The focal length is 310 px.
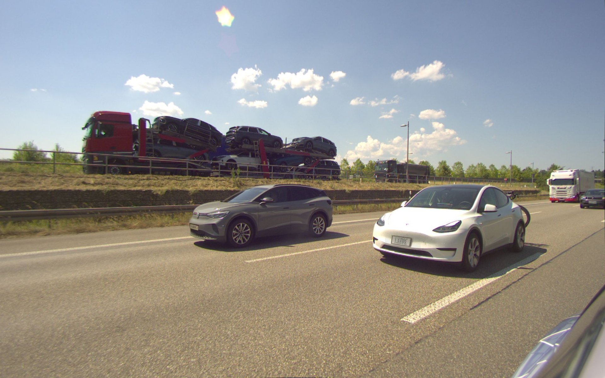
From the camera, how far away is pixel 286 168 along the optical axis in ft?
84.0

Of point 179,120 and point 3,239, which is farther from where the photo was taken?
point 179,120

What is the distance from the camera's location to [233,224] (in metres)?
7.84

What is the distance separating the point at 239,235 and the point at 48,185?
10.2 m

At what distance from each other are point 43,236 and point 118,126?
975 cm

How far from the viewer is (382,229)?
6720mm

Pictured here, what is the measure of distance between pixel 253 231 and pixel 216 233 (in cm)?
96

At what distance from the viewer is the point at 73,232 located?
10.1 m

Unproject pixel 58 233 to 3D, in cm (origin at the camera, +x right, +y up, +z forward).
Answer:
(-754, -146, 983)

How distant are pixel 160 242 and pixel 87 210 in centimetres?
429

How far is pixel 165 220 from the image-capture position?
40.2 feet

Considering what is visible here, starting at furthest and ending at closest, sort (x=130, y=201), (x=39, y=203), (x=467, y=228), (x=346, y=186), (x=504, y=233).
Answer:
(x=346, y=186), (x=130, y=201), (x=39, y=203), (x=504, y=233), (x=467, y=228)

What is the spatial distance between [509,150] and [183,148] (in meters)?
57.8

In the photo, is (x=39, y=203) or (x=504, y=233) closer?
(x=504, y=233)

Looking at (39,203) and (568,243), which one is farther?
(39,203)

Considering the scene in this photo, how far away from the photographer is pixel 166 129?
19.5m

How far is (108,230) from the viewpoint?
1070cm

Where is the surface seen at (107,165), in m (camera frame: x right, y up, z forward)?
(-10.54, 1.04, 17.27)

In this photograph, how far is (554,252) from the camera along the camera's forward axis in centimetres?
733

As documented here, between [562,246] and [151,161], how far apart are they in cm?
1719

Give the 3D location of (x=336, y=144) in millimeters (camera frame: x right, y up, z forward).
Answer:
(3563, 3720, 29731)

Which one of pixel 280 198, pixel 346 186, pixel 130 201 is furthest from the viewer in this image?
pixel 346 186

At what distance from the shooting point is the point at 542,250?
7.46m
